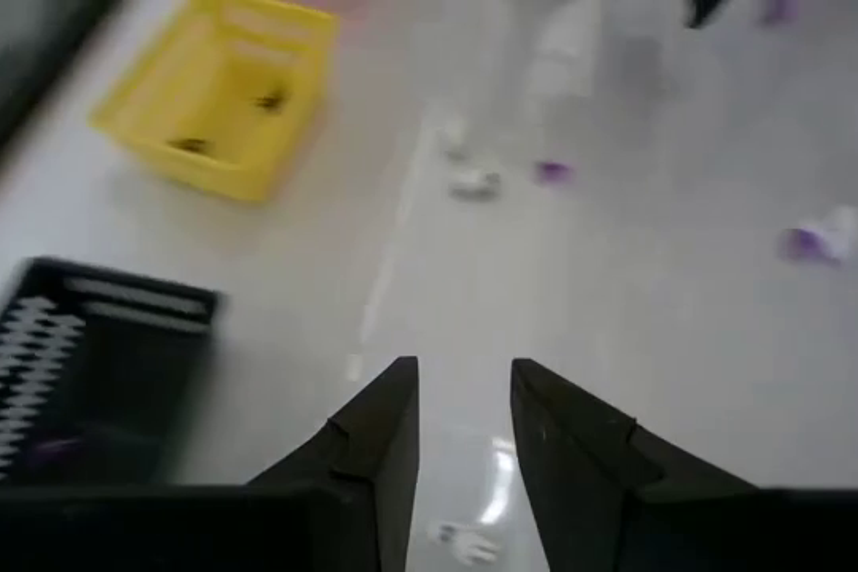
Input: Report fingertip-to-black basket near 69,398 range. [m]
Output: About 0.286 m straight-line.
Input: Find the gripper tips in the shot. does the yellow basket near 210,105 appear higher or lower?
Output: The yellow basket near 210,105 is higher in the shot.
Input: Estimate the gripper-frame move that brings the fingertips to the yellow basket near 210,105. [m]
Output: Estimate: 0.173 m to the left, 0.055 m up and 0.323 m forward.
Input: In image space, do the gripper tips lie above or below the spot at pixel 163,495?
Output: The gripper tips appear above the spot at pixel 163,495 in the shot.
